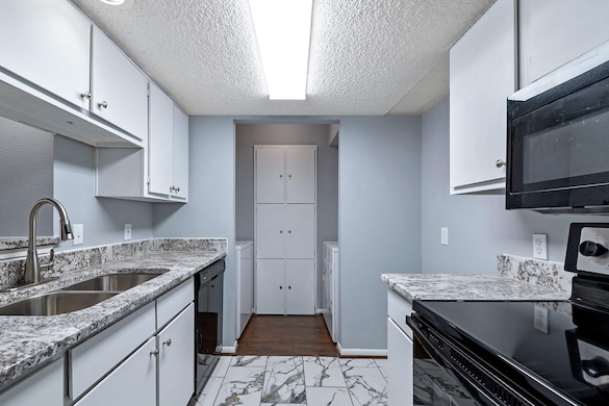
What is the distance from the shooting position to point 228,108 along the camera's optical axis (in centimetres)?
257

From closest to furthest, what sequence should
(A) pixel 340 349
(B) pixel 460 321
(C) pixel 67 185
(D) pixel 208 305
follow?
(B) pixel 460 321
(C) pixel 67 185
(D) pixel 208 305
(A) pixel 340 349

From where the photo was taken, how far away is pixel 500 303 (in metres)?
1.10

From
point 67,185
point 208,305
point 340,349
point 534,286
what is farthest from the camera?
point 340,349

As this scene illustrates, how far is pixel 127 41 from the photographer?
158cm

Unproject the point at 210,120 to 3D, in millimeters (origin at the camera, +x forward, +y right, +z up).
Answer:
(2774, -849, 748)

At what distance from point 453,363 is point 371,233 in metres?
1.92

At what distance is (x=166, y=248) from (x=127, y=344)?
1.67m

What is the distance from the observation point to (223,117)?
109 inches

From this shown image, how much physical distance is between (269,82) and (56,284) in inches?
64.7

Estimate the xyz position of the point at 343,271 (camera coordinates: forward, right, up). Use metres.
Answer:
(2.71, 0.35, -0.62)

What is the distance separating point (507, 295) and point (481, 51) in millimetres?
1030

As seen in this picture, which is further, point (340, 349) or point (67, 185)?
point (340, 349)

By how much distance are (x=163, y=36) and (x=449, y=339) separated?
1.80 metres

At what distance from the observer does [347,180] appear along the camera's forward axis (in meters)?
2.74

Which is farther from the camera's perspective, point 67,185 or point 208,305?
point 208,305

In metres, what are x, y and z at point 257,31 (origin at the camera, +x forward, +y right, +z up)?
(1.52, -0.23, 0.85)

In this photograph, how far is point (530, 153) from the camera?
100cm

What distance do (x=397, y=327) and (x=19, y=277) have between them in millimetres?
1729

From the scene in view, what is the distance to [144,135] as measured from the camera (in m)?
1.92

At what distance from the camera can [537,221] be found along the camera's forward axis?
138 cm

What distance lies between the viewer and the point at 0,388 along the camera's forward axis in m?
0.64
